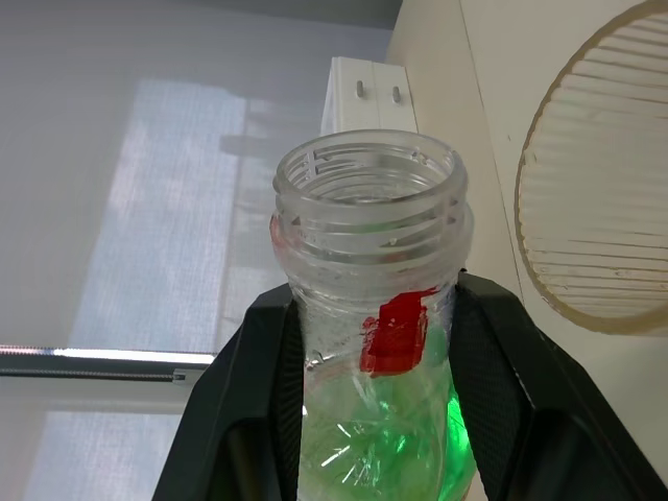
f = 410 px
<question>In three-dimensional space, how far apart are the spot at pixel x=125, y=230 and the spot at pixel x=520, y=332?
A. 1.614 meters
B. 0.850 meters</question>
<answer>B.</answer>
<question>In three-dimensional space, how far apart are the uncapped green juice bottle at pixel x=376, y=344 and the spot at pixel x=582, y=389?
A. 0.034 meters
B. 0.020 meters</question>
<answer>A.</answer>
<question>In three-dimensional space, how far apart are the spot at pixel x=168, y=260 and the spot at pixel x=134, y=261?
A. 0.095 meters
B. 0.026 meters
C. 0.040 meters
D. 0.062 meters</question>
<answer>D.</answer>
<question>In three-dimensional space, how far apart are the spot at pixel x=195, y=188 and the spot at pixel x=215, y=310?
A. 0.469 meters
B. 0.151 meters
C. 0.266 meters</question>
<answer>C.</answer>
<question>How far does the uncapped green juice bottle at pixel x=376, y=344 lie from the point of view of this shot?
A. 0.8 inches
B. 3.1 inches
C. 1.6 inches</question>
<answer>B.</answer>
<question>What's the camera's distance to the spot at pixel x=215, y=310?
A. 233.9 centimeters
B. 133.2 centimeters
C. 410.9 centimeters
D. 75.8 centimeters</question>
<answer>D.</answer>
